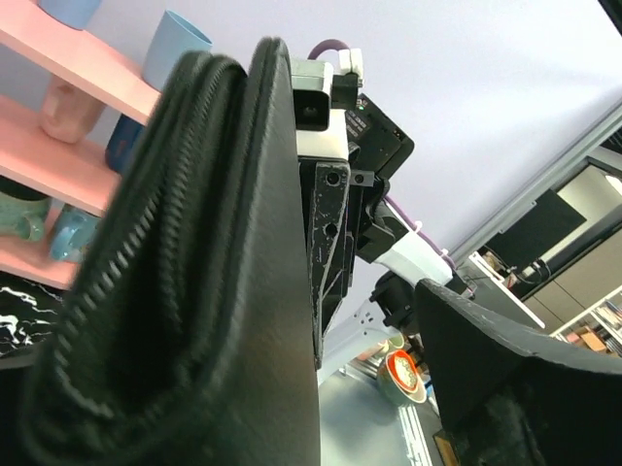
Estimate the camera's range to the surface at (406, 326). ~54.3 centimeters
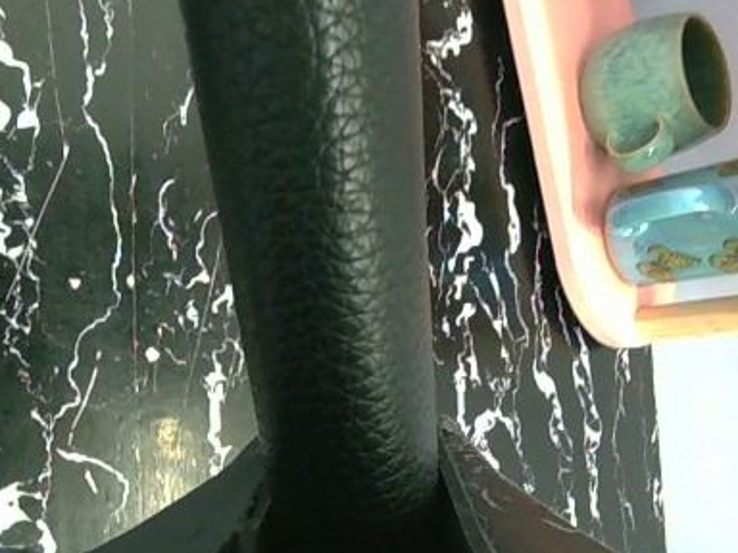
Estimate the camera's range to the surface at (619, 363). ~65.4 centimeters
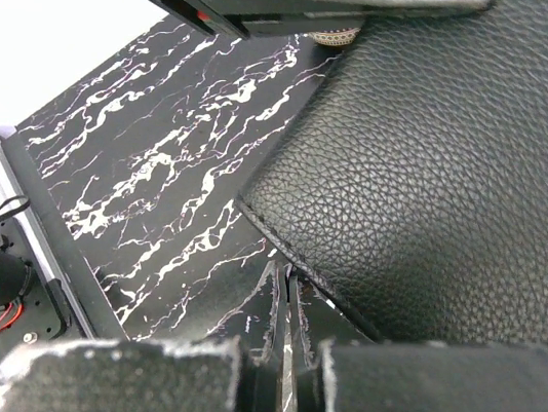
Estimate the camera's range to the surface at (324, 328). ~8.5 centimeters
